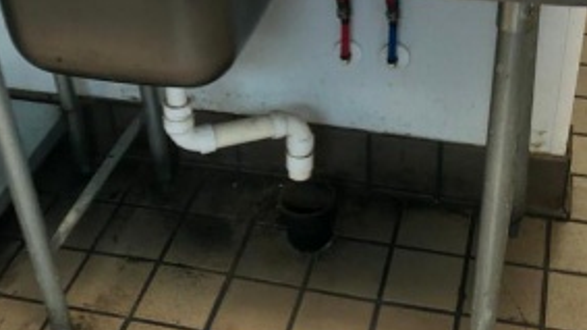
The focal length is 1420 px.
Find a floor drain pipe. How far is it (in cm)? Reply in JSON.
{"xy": [239, 133], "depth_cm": 263.6}
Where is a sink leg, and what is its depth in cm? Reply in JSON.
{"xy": [498, 185], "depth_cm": 211.4}
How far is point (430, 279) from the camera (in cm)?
266.6
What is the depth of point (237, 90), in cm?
284.5
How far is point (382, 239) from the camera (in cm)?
276.1
